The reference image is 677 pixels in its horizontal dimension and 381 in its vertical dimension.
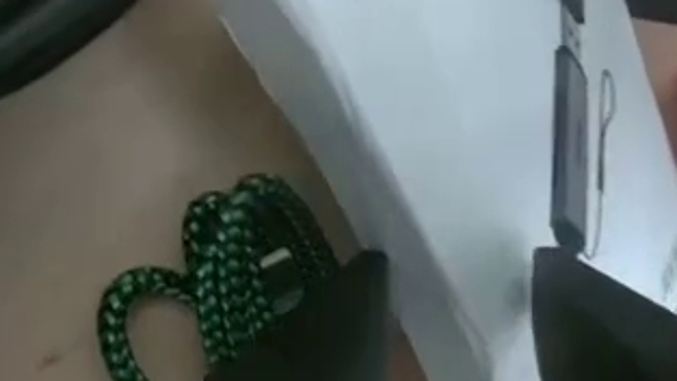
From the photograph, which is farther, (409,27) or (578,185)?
(578,185)

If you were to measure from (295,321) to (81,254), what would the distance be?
0.106ft

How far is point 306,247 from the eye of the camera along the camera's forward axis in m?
0.109

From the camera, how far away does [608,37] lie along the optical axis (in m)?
0.125

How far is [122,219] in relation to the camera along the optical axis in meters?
0.096

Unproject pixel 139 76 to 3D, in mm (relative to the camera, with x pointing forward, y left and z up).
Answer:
(96, 27, 15)

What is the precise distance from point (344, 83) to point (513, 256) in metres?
0.041

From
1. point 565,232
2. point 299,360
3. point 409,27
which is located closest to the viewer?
point 299,360

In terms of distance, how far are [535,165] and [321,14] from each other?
47 mm

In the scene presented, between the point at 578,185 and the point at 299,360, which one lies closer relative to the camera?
the point at 299,360

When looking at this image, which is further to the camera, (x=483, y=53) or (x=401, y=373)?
(x=401, y=373)

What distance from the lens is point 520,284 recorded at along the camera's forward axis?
109mm

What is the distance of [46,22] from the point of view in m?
0.072

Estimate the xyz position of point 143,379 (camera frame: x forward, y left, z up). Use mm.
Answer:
(98, 26, -25)

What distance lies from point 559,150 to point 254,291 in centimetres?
5.4

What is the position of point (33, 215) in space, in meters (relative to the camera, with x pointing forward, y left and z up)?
(0.089, 0.037, -0.003)

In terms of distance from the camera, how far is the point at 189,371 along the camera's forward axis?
0.103 metres

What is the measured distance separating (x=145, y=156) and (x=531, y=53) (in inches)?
2.39

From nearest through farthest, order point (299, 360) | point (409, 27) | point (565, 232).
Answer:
1. point (299, 360)
2. point (409, 27)
3. point (565, 232)

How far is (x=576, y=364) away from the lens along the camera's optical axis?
85 millimetres

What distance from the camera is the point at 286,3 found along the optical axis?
0.080 metres

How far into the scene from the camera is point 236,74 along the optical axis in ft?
0.342
